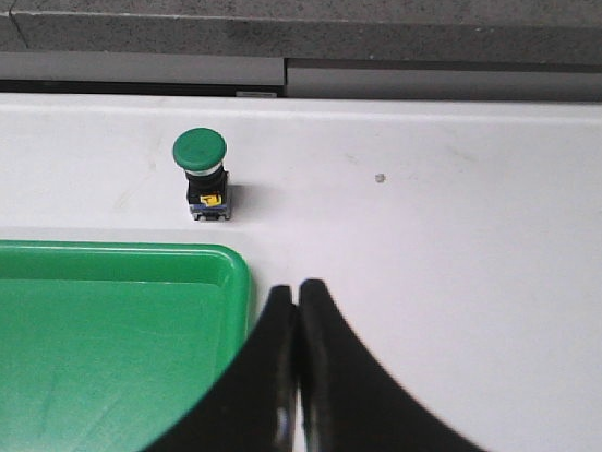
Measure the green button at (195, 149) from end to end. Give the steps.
Physical size ~ 3.7 cm
Endpoints: (173, 149), (226, 149)
Size in pixels = 226 - 173 = 53 px
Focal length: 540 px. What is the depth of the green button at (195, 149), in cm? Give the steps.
Distance from the camera = focal length * physical size / size in pixels = 540 * 3.7 / 53 = 37.7 cm
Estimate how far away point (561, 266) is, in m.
0.415
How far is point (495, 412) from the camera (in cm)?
35.2
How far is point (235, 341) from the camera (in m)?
0.355
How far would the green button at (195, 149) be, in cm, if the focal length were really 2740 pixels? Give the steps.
Distance from the camera = focal length * physical size / size in pixels = 2740 * 3.7 / 53 = 191.3 cm
